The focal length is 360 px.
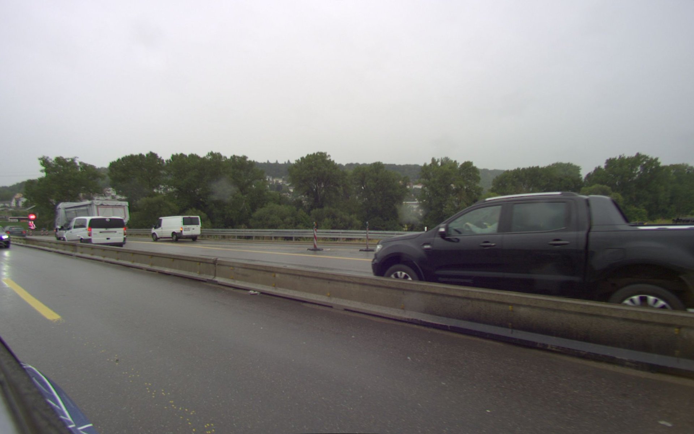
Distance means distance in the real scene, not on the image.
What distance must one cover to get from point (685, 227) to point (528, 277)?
1.67 metres

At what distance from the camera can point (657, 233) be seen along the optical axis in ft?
13.5

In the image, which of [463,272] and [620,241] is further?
[463,272]

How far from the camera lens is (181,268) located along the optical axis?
9.74m

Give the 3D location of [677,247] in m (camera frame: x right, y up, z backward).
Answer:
(3.68, -0.34, -3.95)

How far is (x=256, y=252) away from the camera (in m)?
18.6

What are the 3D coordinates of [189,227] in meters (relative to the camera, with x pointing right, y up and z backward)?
(-12.05, -0.89, -28.53)

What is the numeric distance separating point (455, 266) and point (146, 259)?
9.83 metres

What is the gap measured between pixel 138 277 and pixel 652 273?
11178 millimetres

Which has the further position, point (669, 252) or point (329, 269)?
point (329, 269)

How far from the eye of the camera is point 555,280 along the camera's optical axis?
4.62 m

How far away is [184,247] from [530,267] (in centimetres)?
2286

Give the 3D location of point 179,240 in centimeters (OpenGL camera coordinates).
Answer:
(-1294, -193, -2874)

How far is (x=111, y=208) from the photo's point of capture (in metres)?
28.3

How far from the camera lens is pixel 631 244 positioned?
4.12 meters

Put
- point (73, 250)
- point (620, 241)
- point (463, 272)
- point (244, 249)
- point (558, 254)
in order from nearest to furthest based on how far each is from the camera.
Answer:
point (620, 241) < point (558, 254) < point (463, 272) < point (73, 250) < point (244, 249)

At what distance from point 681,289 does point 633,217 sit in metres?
0.89

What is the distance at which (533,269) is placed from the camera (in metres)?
4.77

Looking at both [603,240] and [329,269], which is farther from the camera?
[329,269]

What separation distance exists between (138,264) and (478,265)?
35.3ft

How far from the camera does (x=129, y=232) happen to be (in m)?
19.2

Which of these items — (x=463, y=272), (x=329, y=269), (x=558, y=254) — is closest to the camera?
(x=558, y=254)

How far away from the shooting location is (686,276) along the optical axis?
399 centimetres
